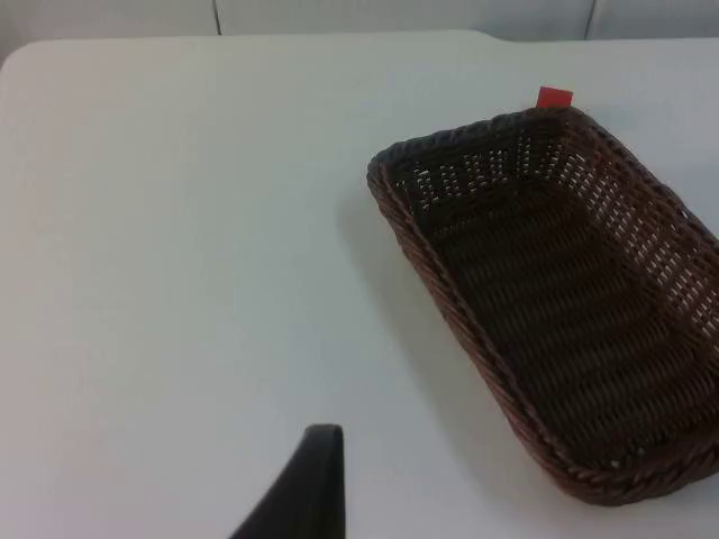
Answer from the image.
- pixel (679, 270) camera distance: 18.7 in.
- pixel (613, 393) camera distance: 17.7 in.
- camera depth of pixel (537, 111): 21.6 in.
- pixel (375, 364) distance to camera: 18.4 in.
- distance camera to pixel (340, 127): 25.0 in.
